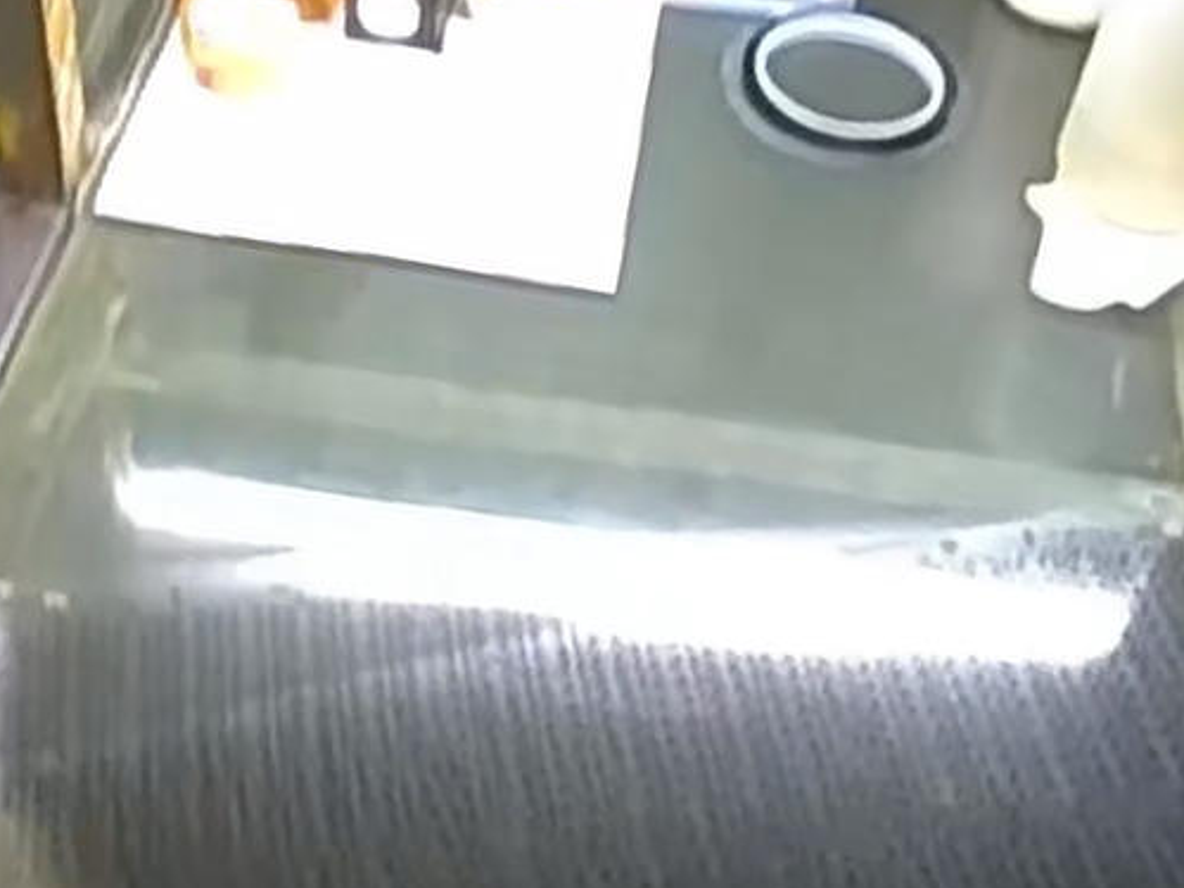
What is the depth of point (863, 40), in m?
0.815
